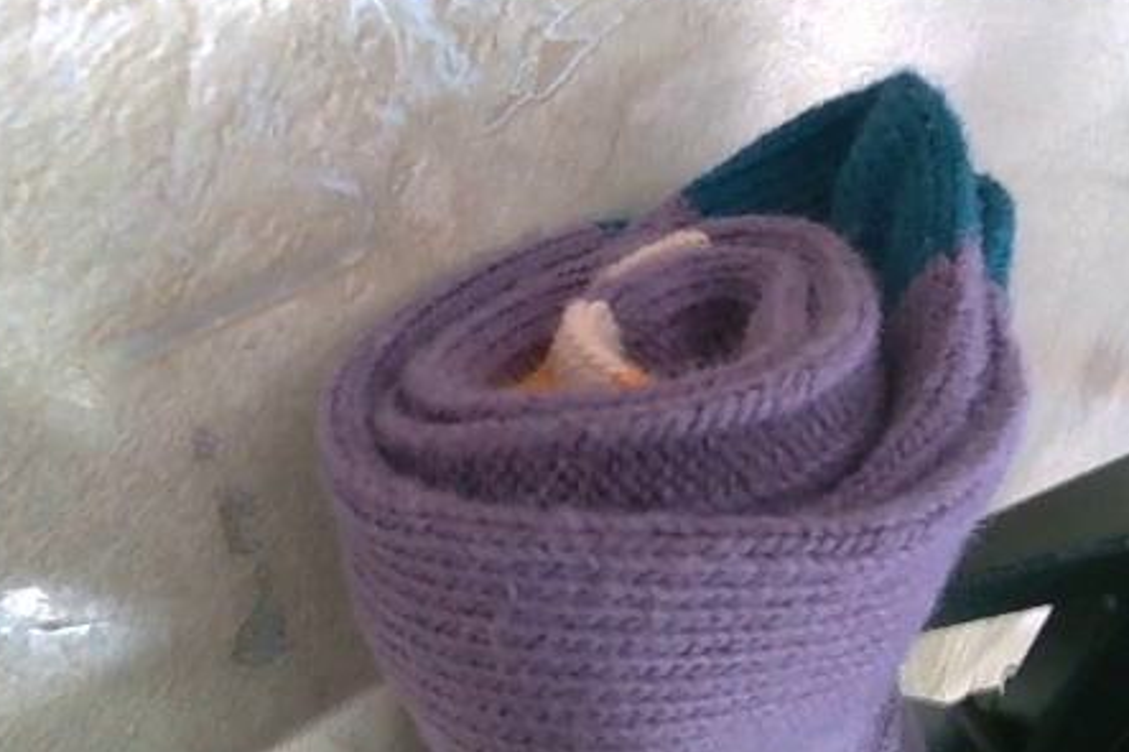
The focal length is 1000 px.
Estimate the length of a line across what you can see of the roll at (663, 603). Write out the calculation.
Actual span ≈ 5.0 cm
Opposite edges: (413, 718), (1016, 443)
Span in pixels = √((1016 − 413)² + (718 − 443)²) = 663 px
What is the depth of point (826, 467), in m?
0.073
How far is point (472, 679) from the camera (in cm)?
7.0
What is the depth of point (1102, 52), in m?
0.186
